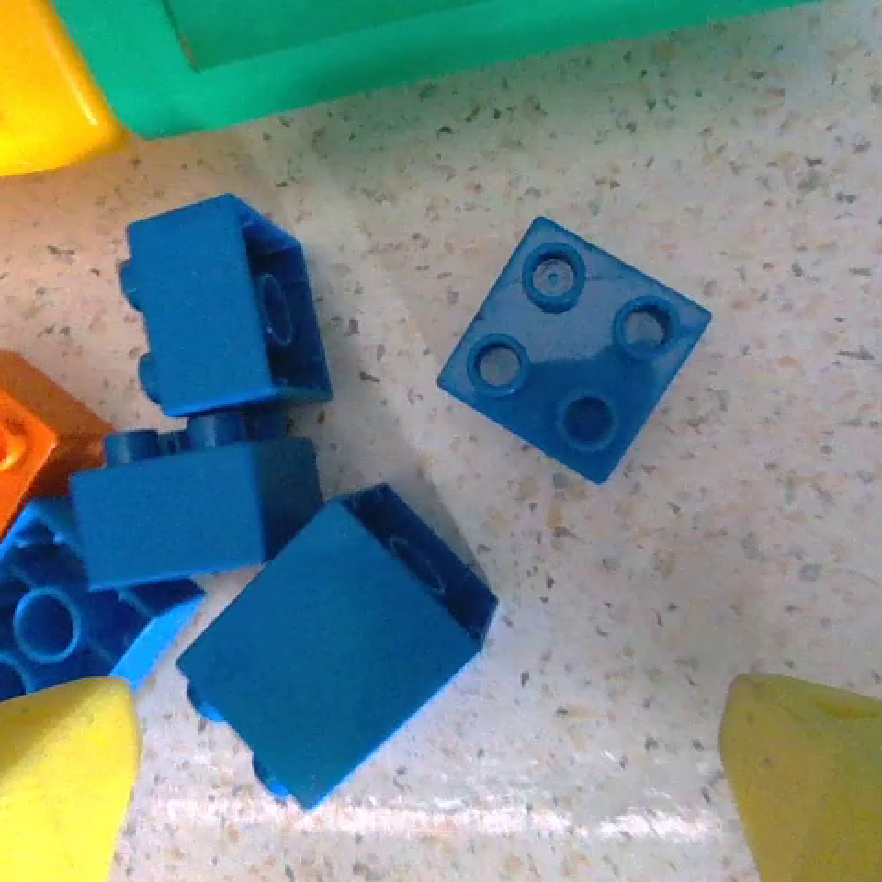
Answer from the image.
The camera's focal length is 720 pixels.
With x growing to the right, is centre_x minus the separate blue square brick at (214, 276)'s x greater than zero?
Answer:
yes
If a tool must reach the small blue plastic brick at (572, 350) from the side not facing the separate blue square brick at (214, 276), is that left or right, from the camera's view?
Answer:
right
